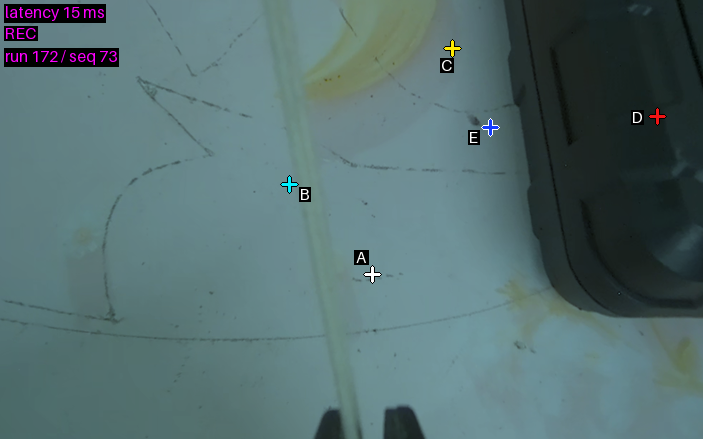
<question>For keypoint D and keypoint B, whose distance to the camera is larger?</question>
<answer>keypoint B</answer>
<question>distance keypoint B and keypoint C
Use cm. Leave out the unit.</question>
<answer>10.9</answer>
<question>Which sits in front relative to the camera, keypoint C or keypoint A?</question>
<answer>keypoint A</answer>
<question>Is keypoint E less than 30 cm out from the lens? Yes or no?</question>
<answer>yes</answer>
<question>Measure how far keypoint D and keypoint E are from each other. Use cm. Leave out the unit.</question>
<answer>8.7</answer>
